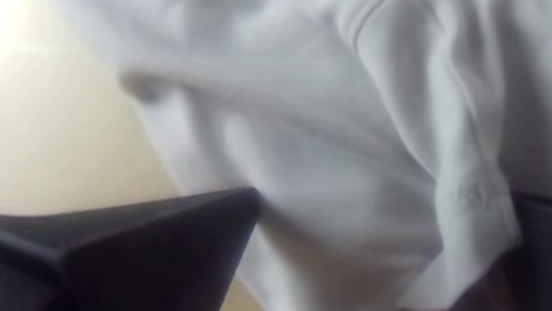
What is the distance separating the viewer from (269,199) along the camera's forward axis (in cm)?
10.8

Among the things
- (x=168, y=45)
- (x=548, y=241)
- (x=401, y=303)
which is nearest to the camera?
(x=548, y=241)

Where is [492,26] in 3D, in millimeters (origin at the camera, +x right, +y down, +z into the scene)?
(55, -33, 86)

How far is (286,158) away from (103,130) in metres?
0.085

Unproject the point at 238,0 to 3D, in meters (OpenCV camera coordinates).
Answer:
(-0.013, -0.048, 0.117)

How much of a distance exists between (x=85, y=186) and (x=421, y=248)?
0.130 metres

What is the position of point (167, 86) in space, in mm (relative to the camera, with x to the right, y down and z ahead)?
(-36, -21, 124)

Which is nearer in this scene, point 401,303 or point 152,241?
point 152,241

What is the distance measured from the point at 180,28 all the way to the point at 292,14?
4.0 cm

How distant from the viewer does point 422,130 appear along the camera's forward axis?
8.9 centimetres

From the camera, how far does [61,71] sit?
162 mm

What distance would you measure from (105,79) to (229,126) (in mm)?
70

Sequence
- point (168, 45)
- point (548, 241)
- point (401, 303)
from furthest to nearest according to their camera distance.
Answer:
point (168, 45) → point (401, 303) → point (548, 241)

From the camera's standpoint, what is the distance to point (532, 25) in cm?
8.3

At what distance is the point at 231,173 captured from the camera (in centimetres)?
11.3

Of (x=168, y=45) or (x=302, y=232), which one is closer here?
(x=302, y=232)

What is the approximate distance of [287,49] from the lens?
0.107 meters

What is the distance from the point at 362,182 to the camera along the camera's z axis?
9.8cm

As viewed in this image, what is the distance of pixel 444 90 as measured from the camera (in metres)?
0.086

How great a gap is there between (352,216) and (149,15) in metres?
0.097

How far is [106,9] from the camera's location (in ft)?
0.459

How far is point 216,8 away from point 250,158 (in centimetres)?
4.9

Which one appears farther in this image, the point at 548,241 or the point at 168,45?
the point at 168,45
